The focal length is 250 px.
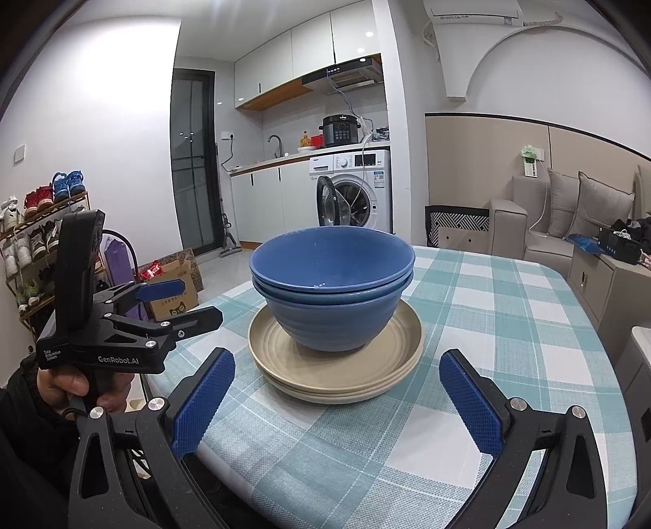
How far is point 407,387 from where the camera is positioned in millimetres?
230

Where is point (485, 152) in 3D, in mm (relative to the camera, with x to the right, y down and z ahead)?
(1135, -987, 1476)

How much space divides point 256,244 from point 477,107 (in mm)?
2505

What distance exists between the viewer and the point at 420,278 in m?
0.489

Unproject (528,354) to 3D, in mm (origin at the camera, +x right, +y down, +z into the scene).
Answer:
(243, 92, 239)

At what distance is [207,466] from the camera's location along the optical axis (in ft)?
0.479

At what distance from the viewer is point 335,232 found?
0.326 m

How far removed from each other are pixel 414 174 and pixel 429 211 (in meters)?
0.464

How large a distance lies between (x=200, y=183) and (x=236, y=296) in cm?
235.0

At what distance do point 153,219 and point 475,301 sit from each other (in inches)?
72.03

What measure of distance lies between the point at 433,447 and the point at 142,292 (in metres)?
0.306

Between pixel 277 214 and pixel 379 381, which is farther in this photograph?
pixel 277 214

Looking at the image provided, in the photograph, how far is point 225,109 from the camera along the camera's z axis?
2088 mm

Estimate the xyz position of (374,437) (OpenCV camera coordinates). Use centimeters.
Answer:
(3.2, 13.2, 18.0)

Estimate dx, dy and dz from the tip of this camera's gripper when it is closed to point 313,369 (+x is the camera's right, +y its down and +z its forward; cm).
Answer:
(-2.5, 5.4, 11.7)

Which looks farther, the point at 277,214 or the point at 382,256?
the point at 277,214

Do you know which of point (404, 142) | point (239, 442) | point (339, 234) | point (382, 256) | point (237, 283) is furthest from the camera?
point (237, 283)

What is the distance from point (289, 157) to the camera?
1.892 m

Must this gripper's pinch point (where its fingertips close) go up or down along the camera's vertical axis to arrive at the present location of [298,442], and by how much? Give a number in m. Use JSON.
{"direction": "down", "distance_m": 0.099}

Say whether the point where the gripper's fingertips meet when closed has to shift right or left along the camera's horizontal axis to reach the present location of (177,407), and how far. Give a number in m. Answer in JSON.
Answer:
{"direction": "left", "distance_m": 0.054}

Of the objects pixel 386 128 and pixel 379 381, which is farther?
pixel 386 128

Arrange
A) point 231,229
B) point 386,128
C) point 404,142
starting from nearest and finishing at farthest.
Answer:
point 404,142
point 386,128
point 231,229

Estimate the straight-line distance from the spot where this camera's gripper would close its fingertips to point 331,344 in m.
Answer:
0.101

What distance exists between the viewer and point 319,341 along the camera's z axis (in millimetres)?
227

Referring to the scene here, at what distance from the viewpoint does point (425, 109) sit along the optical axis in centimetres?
158.8

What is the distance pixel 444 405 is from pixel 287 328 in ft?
0.552

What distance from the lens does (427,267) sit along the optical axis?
0.538 m
